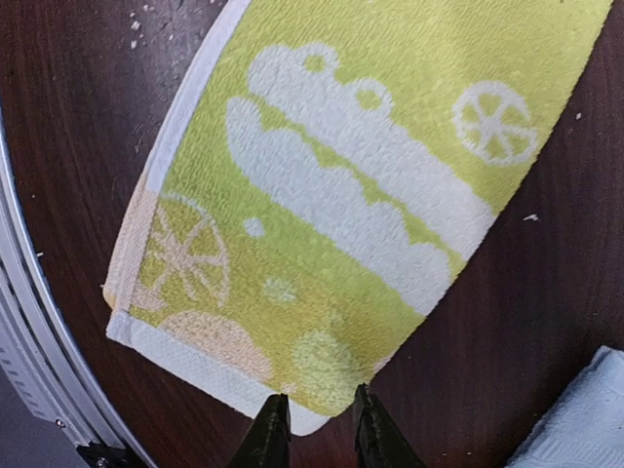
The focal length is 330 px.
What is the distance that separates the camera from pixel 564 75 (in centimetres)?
9.4

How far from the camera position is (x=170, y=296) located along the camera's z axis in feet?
0.42

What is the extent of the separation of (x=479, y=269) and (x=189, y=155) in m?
0.12

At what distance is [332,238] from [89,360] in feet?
0.55

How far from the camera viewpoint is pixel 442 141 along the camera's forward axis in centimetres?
10.9

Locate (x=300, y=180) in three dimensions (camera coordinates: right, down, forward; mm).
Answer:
(-6, -18, 115)

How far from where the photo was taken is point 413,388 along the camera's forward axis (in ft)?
0.47

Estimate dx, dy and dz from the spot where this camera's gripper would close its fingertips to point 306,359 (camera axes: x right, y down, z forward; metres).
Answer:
(-0.006, 0.000, 0.043)

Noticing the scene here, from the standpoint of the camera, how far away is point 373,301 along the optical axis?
127mm

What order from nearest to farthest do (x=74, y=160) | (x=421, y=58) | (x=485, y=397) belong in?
(x=421, y=58)
(x=74, y=160)
(x=485, y=397)

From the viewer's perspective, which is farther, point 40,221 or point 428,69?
point 40,221

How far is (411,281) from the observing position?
0.407 ft

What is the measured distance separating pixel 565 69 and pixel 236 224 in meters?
0.14

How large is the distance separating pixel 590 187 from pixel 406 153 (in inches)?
3.52

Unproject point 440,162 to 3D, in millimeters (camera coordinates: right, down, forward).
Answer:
(44, -25, 111)

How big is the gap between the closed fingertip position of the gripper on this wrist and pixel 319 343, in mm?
41

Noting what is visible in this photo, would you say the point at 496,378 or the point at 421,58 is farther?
the point at 496,378

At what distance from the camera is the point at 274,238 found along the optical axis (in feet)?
0.40

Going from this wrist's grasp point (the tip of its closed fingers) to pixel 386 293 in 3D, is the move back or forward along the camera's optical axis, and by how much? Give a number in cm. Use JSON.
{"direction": "forward", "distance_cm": 3.4}

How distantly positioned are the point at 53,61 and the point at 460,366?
0.806 ft

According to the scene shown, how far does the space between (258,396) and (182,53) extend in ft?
0.50

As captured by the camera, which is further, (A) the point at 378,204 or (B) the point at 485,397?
(B) the point at 485,397

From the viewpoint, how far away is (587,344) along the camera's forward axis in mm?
133

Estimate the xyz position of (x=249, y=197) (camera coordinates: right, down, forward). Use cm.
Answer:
(-2.4, -1.2, 11.7)

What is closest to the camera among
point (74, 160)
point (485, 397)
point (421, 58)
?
point (421, 58)

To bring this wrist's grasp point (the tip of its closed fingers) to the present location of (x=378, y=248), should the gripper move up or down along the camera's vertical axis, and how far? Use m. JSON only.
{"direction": "up", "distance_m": 0.049}

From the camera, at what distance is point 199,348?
133 millimetres
